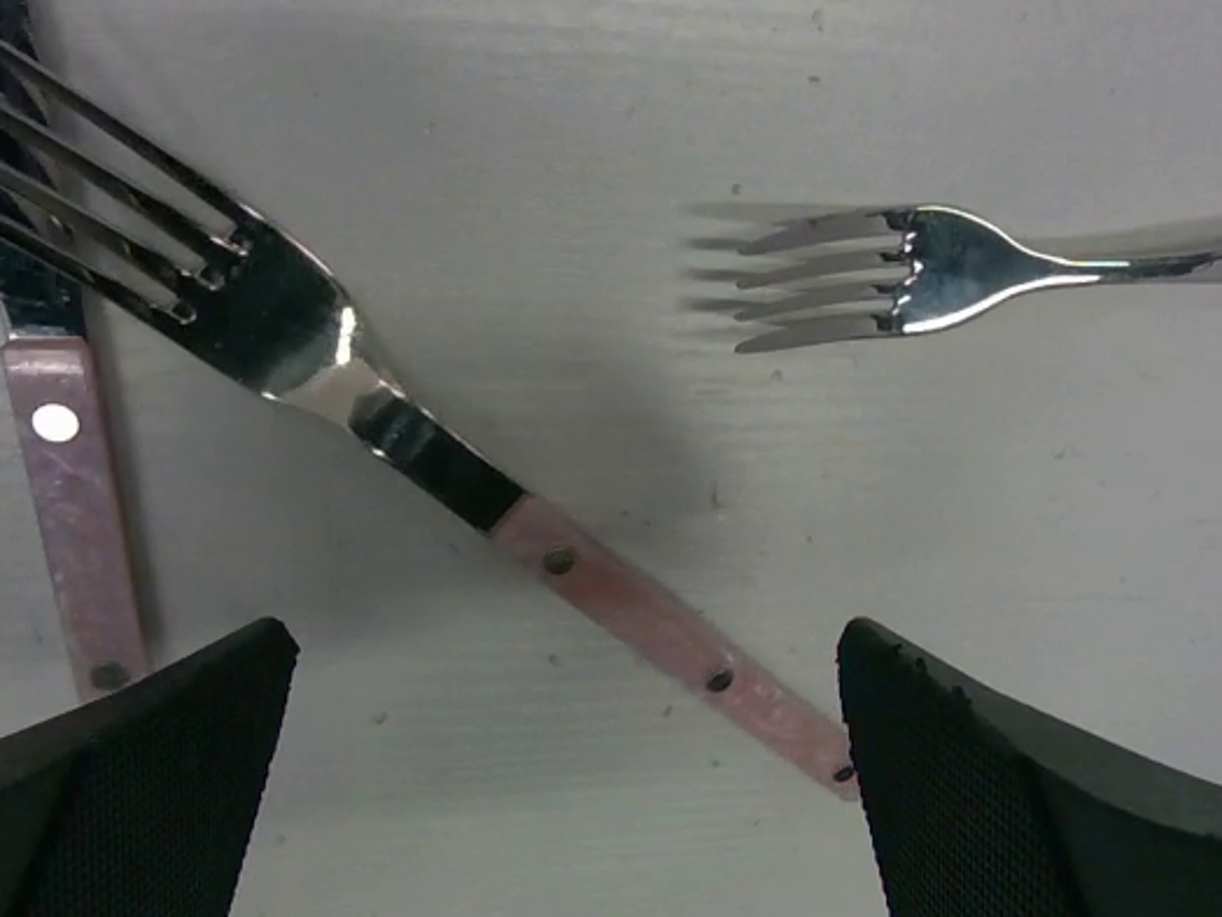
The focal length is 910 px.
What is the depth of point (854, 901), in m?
0.240
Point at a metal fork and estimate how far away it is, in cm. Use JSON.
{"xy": [864, 271], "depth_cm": 16.1}
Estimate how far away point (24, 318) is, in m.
0.132
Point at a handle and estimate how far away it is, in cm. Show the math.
Position in the image: (52, 369)
Endpoints: (39, 522), (121, 504)
Apparent size = sqrt((121 - 39)^2 + (522 - 504)^2) = 84 px
Real size: about 1.3 cm
Distance from the camera = focal length * real size / apparent size = 910 * 1.3 / 84 = 14.1 cm
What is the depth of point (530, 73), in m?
0.135
